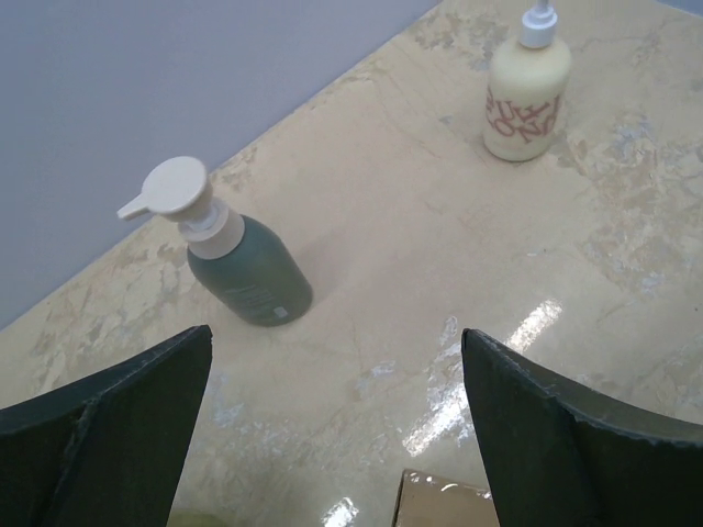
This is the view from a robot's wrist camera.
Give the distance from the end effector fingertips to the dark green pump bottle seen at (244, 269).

around 8.6 in

